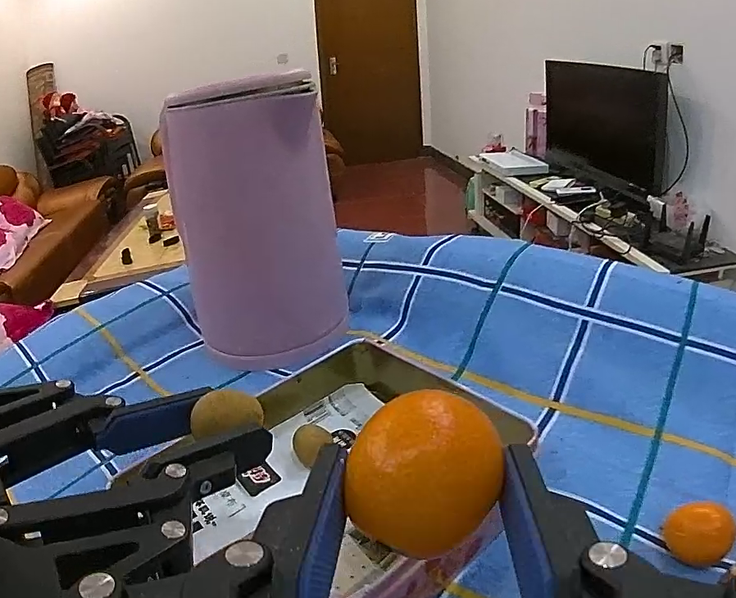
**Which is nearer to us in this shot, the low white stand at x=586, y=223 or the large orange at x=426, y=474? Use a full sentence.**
Between the low white stand at x=586, y=223 and the large orange at x=426, y=474, the one more in the foreground is the large orange.

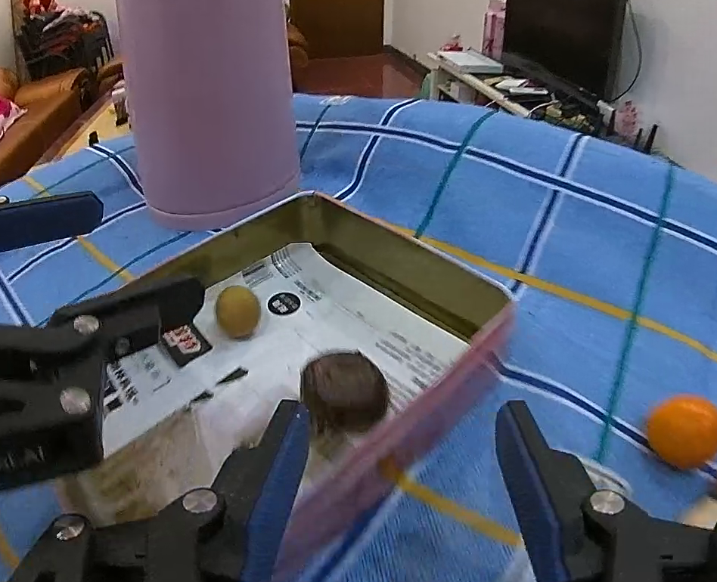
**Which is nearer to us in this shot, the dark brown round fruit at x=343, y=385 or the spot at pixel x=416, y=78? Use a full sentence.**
Between the dark brown round fruit at x=343, y=385 and the spot at pixel x=416, y=78, the one more in the foreground is the dark brown round fruit at x=343, y=385.

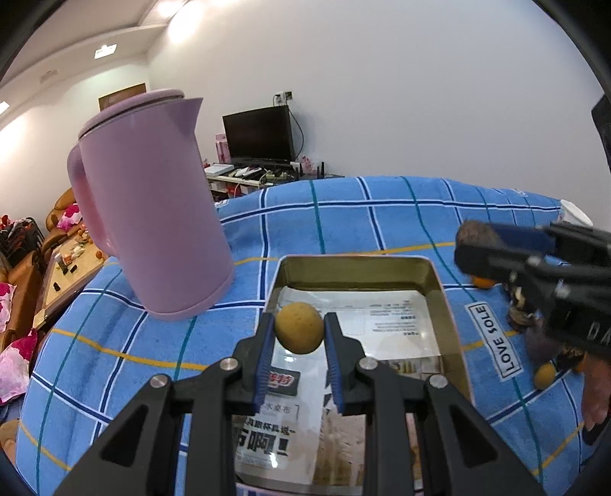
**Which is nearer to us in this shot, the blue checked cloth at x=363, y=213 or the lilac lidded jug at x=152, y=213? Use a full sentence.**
Between the blue checked cloth at x=363, y=213 and the lilac lidded jug at x=152, y=213, the one more in the foreground is the lilac lidded jug.

